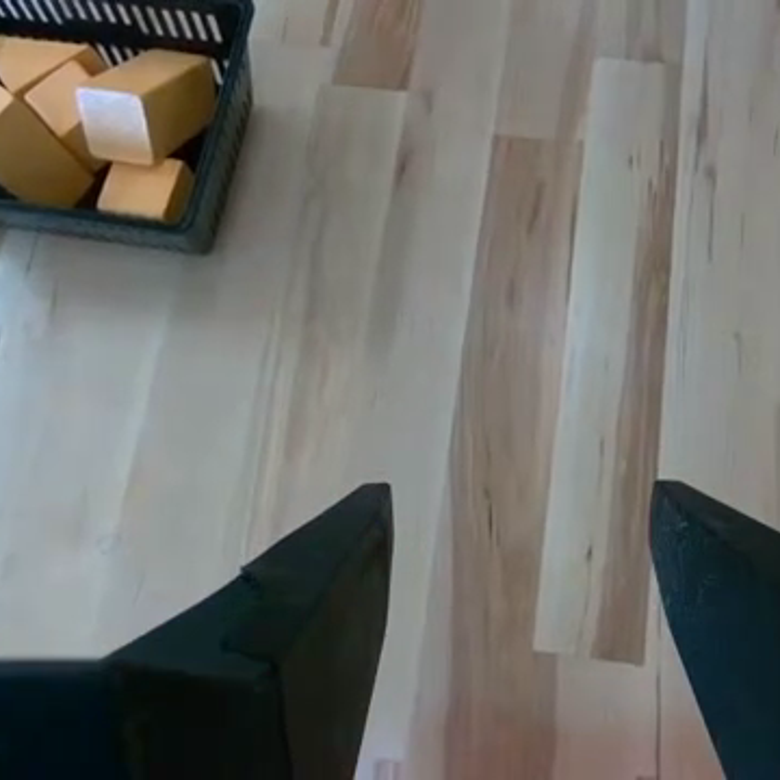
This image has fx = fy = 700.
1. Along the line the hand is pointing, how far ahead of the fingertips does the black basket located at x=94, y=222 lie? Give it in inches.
Looks like 7.5 in.
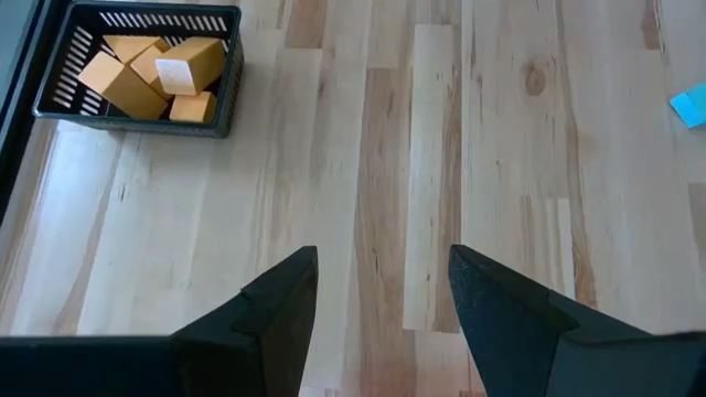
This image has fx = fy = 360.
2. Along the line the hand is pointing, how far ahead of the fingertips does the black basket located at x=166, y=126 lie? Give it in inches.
Looks like 7.5 in.
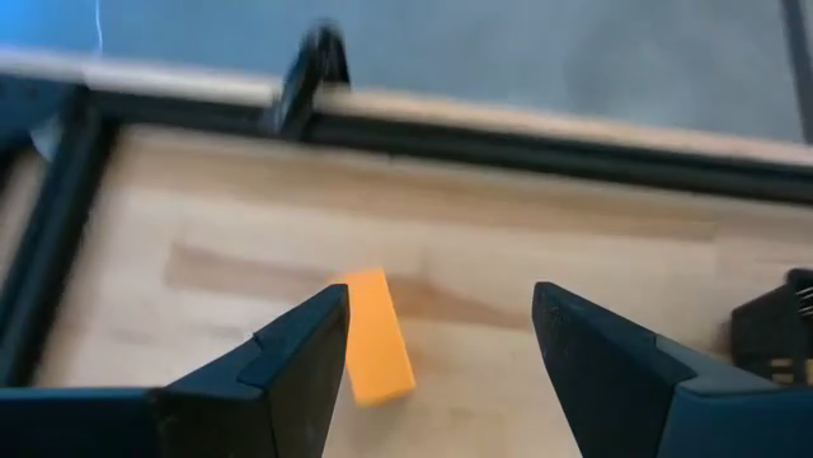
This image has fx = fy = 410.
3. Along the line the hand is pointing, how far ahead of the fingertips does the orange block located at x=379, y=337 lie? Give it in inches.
Looks like 2.9 in.
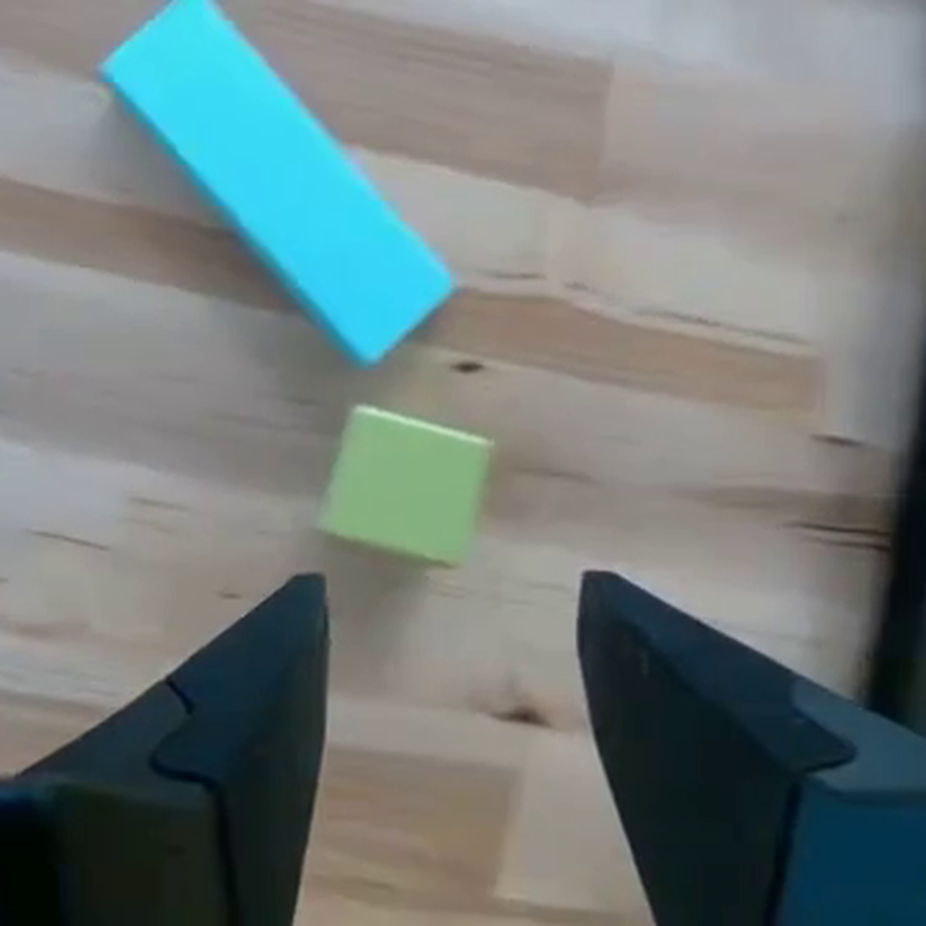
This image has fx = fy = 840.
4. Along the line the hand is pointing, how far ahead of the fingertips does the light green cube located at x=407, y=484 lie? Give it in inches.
Looks like 2.9 in.
